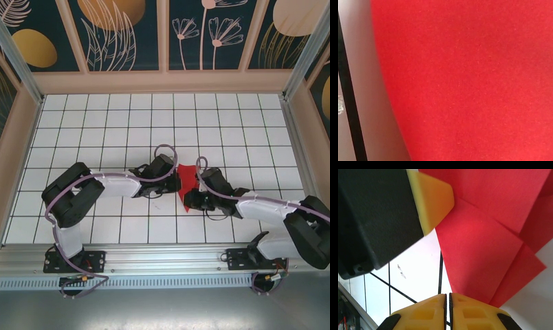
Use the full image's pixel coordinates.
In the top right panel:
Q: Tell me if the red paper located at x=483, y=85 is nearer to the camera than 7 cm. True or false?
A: False.
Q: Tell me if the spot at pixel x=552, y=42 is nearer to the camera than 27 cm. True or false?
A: True.
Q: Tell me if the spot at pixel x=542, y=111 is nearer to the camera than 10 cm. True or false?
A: False.
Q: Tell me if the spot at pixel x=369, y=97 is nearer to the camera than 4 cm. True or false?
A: False.
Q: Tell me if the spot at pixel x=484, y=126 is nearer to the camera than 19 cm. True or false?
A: True.
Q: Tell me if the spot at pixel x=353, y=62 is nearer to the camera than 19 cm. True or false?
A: True.
